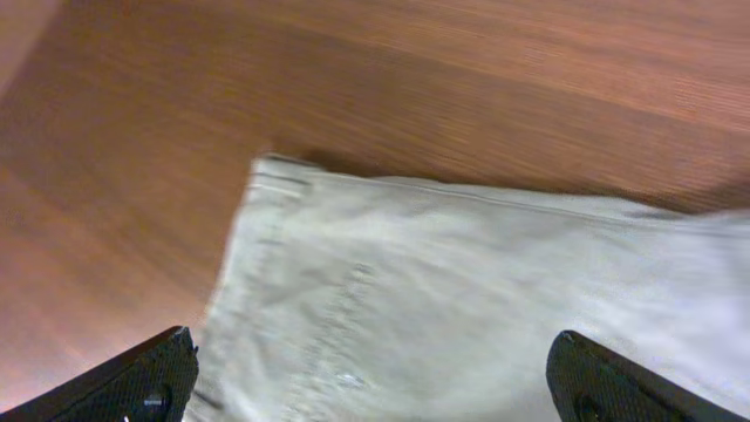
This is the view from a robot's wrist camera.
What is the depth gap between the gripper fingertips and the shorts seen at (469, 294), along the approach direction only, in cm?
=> 14.2 cm.
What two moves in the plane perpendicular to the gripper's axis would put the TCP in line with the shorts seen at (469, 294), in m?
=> Right 0.066 m, down 0.090 m.
